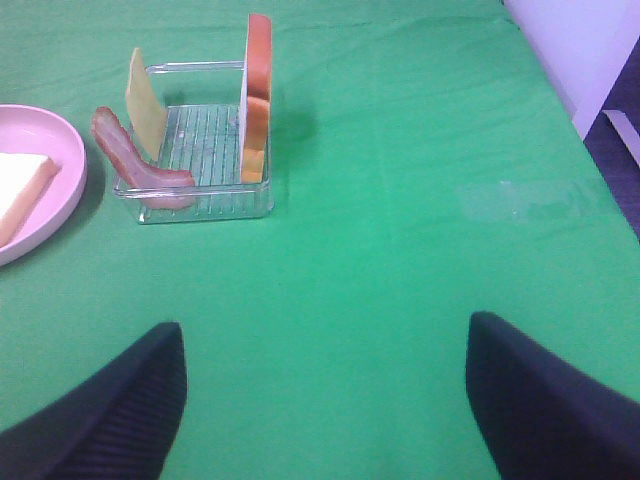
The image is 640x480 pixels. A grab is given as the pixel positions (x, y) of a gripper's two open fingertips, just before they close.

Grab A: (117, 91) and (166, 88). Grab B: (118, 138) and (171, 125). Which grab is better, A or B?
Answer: A

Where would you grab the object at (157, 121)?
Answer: [[118, 97], [162, 97]]

